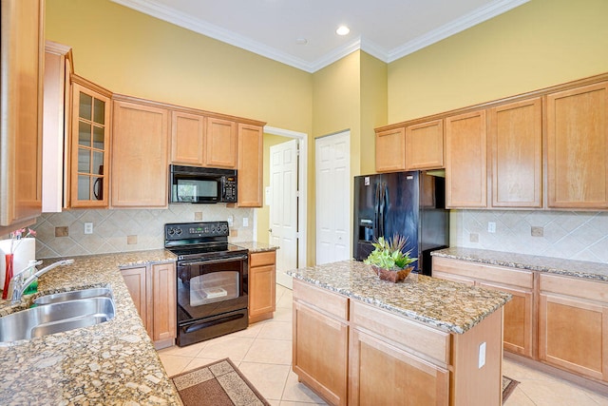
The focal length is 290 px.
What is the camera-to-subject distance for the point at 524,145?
106 inches

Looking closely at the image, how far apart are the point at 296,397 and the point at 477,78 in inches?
146

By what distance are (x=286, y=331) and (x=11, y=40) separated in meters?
3.19

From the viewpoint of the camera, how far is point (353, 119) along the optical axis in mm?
3865

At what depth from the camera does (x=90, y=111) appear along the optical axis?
7.93 ft

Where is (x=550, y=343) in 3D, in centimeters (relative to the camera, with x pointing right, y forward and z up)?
(200, 239, -114)

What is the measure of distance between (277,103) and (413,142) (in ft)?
6.33

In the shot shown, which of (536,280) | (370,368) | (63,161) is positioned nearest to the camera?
(370,368)

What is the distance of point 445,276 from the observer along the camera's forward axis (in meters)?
3.00

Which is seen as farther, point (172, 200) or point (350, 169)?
point (350, 169)

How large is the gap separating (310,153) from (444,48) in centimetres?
217

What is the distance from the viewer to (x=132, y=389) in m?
0.85

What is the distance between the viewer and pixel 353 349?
1.73m

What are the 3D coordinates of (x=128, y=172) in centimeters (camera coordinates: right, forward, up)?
(-164, 276, 28)

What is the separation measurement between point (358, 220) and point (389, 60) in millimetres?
2379

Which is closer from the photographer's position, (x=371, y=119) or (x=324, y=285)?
(x=324, y=285)

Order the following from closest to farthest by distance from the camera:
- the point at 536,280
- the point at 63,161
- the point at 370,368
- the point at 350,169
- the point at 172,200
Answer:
the point at 370,368
the point at 63,161
the point at 536,280
the point at 172,200
the point at 350,169

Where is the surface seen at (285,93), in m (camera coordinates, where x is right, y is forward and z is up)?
(-0.27, 4.25, 1.58)

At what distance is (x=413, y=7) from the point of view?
3.17 m

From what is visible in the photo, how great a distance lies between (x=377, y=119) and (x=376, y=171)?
2.39 ft

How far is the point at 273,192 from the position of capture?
5.11m

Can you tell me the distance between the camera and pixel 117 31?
2.99 m

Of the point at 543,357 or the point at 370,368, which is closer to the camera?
the point at 370,368
